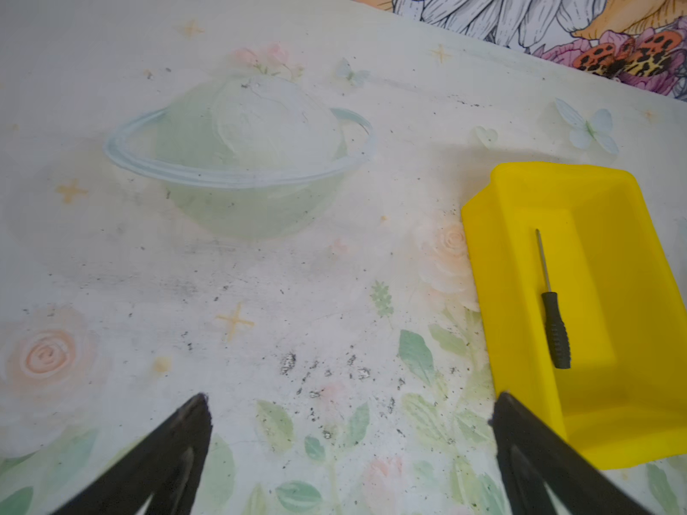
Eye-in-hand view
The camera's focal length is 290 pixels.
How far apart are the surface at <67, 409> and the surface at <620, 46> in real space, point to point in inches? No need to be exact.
Around 32 in.
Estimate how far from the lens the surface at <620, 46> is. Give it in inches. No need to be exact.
Around 17 in.
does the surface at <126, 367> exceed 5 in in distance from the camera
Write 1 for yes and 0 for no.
1
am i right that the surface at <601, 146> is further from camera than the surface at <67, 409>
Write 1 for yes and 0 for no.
1
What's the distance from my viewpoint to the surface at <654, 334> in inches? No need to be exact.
Around 11 in.
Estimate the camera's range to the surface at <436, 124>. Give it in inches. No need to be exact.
Around 15 in.
